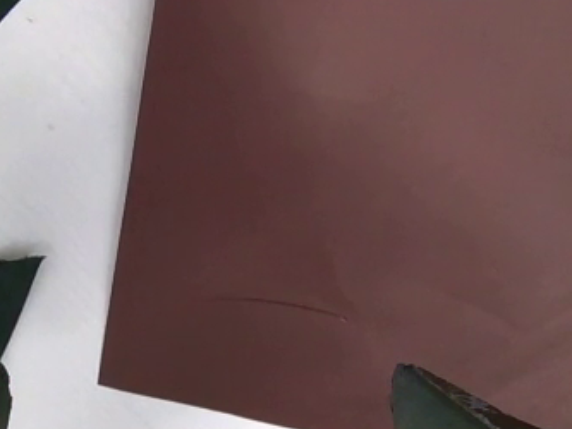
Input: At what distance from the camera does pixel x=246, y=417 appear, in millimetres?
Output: 280
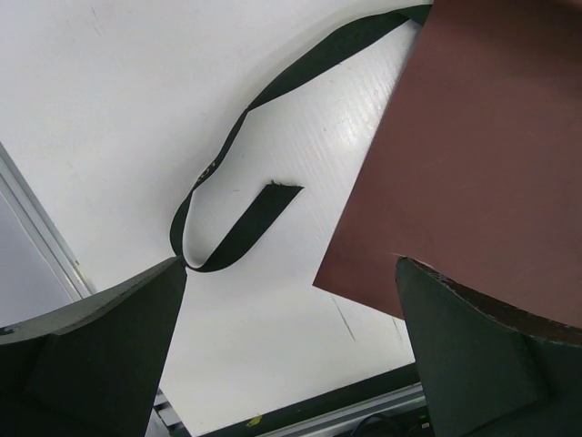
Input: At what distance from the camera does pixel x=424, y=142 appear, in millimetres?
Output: 279
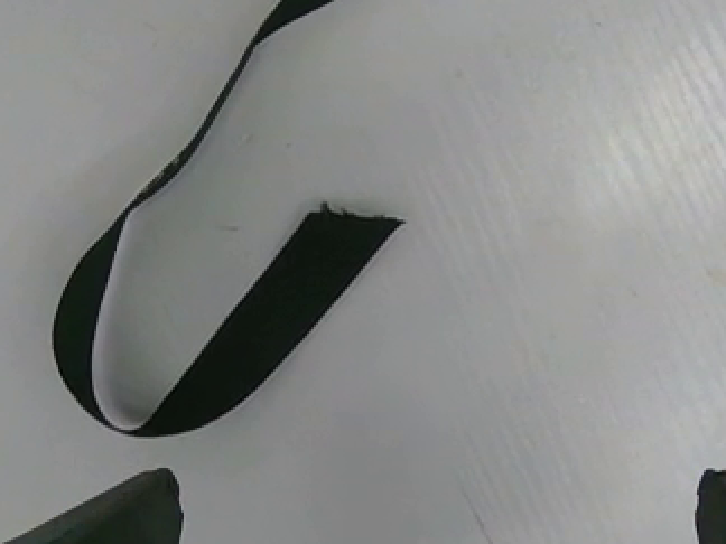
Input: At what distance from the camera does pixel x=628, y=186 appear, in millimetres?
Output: 278
